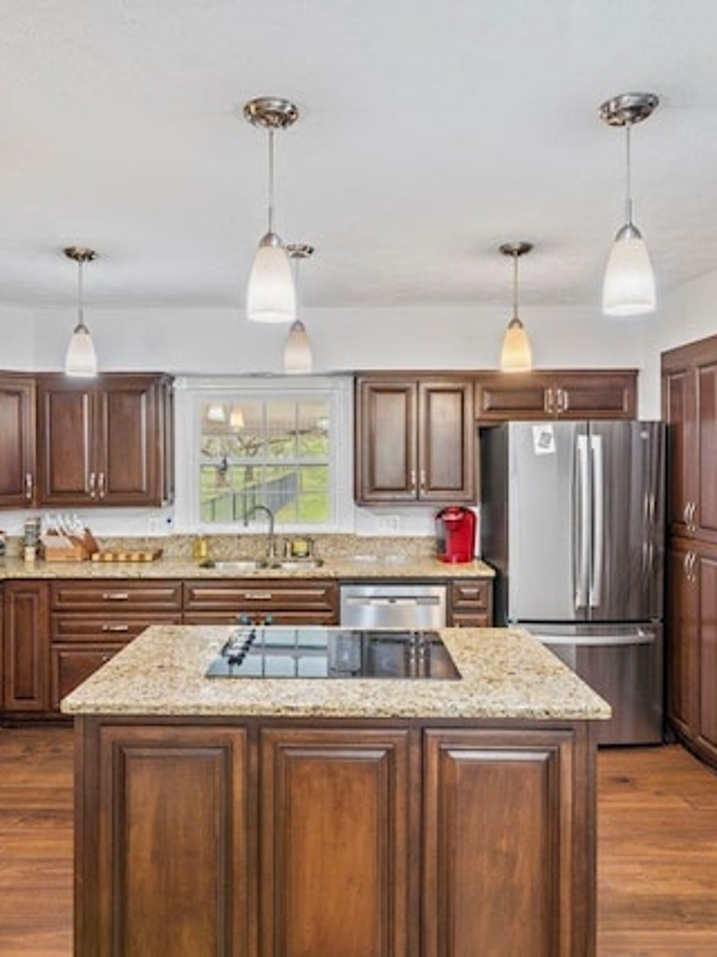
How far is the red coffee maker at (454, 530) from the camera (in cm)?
459.8
